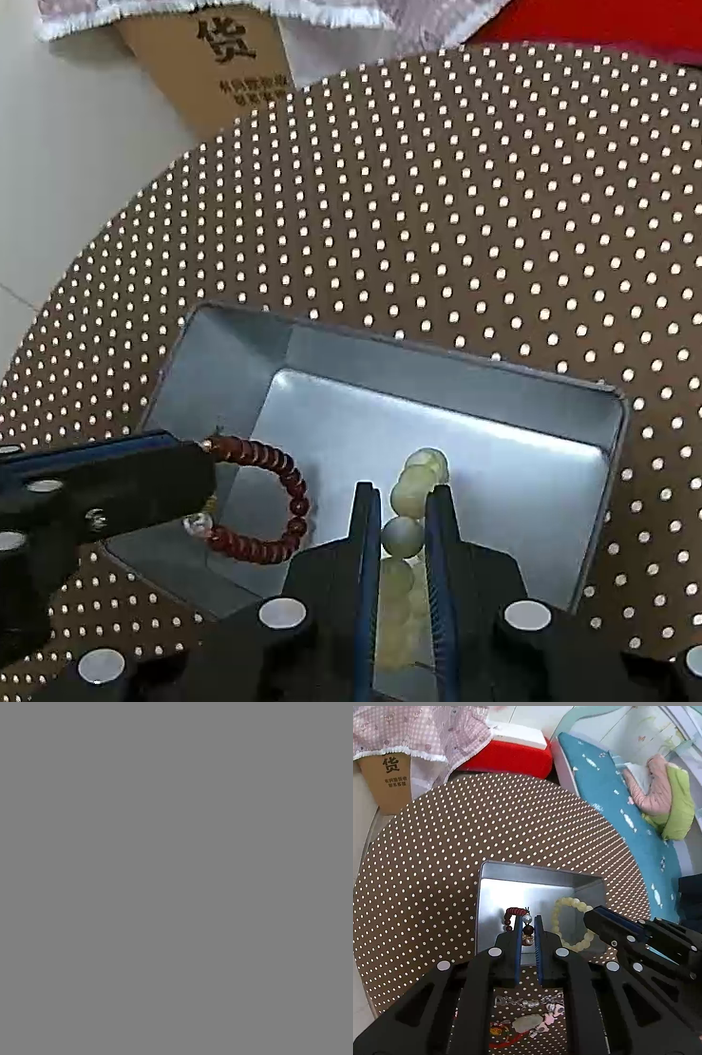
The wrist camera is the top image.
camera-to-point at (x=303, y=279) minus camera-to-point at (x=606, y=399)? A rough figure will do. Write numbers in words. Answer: Thirteen centimetres.
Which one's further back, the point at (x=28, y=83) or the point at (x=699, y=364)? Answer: The point at (x=28, y=83).
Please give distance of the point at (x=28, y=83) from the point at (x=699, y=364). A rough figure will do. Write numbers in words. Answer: One hundred one centimetres.
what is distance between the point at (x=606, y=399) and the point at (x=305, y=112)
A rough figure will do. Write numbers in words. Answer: Twenty-five centimetres.
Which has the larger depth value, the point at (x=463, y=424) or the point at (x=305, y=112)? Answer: The point at (x=305, y=112).
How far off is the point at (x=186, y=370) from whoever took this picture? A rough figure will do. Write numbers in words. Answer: Twenty centimetres.
